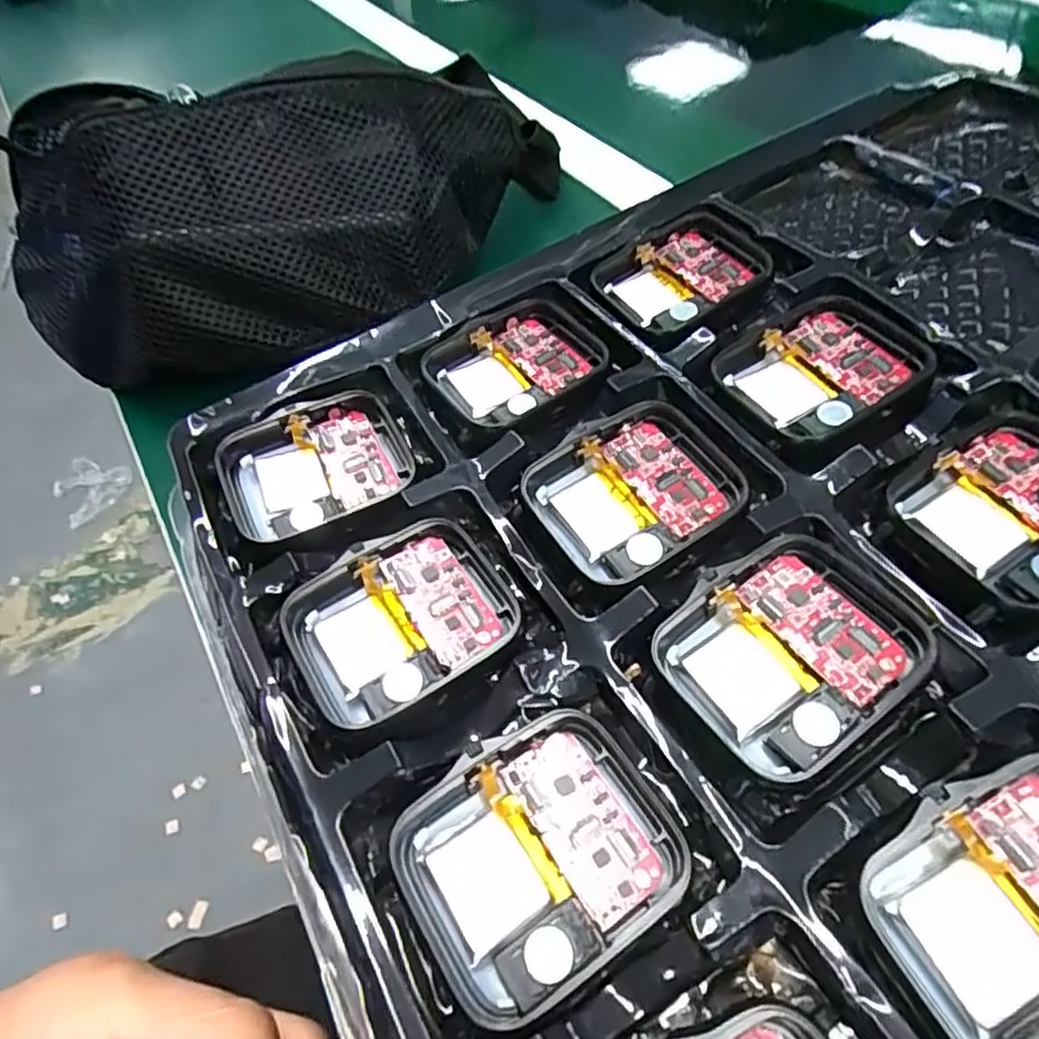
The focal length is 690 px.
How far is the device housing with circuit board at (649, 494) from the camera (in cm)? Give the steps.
Edge pixels: (559, 547), (707, 437)
True span ≈ 4.1 cm
Apparent span = √((707 − 559)² + (547 − 437)²) = 184 px
Distance from the camera = focal length × true span ÷ apparent span = 690 × 4.1 ÷ 184 = 15.4 cm
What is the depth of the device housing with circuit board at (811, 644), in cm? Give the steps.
Edge pixels: (714, 734), (875, 581)
True span ≈ 4.2 cm
Apparent span = √((875 − 714)² + (734 − 581)²) = 222 px
Distance from the camera = focal length × true span ÷ apparent span = 690 × 4.2 ÷ 222 = 13.1 cm
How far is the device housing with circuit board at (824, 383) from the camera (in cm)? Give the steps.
Edge pixels: (752, 325), (879, 441)
True span ≈ 4.2 cm
Apparent span = √((879 − 752)² + (441 − 325)²) = 172 px
Distance from the camera = focal length × true span ÷ apparent span = 690 × 4.2 ÷ 172 = 16.8 cm
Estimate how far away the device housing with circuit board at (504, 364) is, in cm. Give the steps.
Edge pixels: (449, 405), (575, 319)
True span ≈ 4.1 cm
Apparent span = √((575 − 449)² + (405 − 319)²) = 153 px
Distance from the camera = focal length × true span ÷ apparent span = 690 × 4.1 ÷ 153 = 18.5 cm
